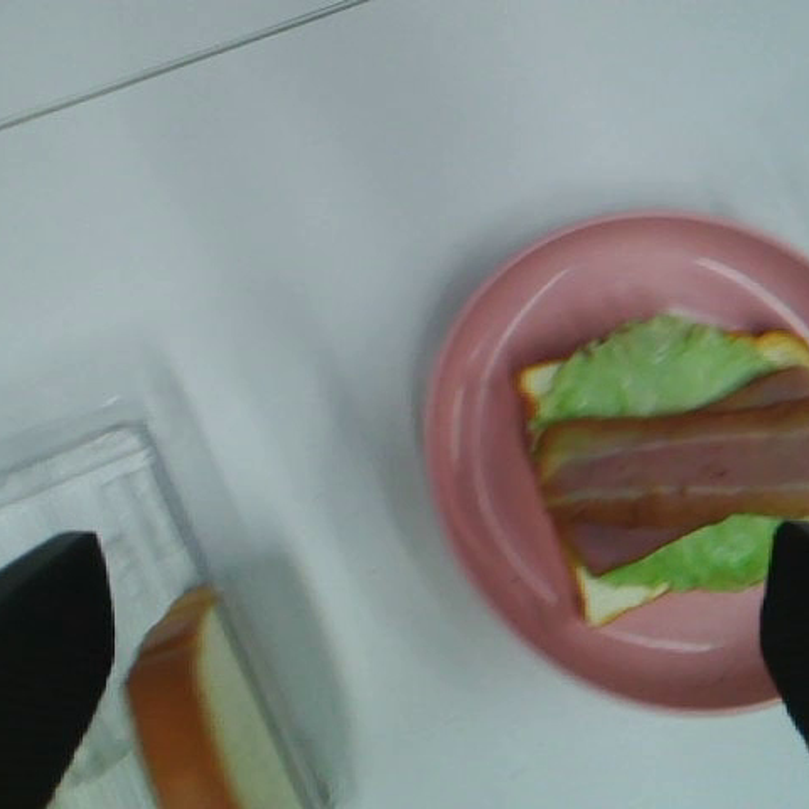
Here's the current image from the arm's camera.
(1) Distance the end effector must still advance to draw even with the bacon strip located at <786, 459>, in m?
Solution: Around 0.201 m.
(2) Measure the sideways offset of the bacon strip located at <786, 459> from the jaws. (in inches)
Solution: 5.7 in right.
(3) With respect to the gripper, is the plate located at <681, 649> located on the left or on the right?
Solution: Right.
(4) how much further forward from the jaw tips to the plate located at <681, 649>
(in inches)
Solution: Around 7.2 in.
